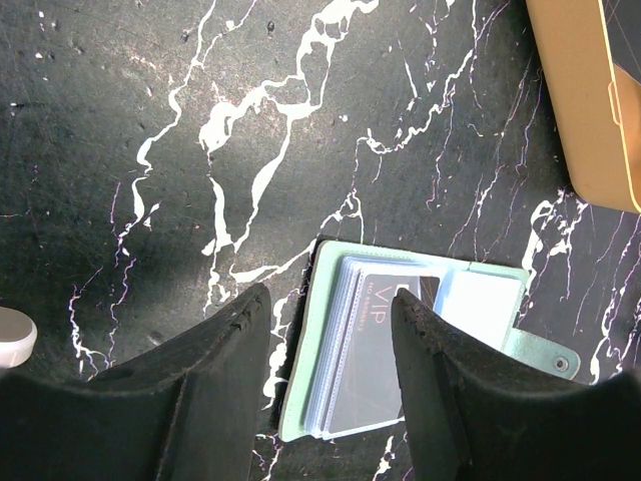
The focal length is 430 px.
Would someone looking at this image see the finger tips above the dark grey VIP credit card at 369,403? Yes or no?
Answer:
yes
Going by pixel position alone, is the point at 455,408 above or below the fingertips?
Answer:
below
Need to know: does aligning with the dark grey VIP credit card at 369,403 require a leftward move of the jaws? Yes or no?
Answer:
no
